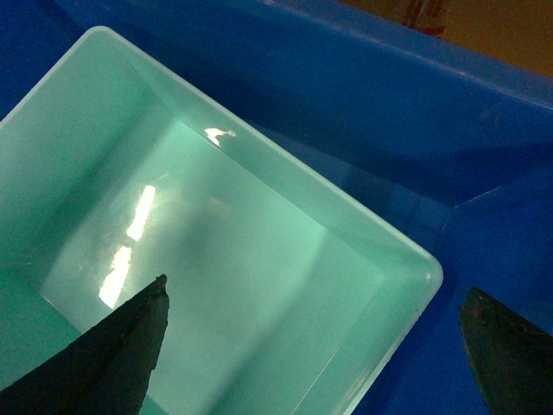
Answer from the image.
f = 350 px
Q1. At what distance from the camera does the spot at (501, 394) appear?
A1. 8.3 centimeters

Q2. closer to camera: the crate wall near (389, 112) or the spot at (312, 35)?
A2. the spot at (312, 35)

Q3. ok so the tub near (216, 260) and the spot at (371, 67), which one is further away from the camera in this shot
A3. the tub near (216, 260)

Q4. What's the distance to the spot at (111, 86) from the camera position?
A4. 29.2 centimeters

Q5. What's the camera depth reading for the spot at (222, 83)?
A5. 28.6 centimeters

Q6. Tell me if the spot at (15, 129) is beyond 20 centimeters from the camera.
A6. yes

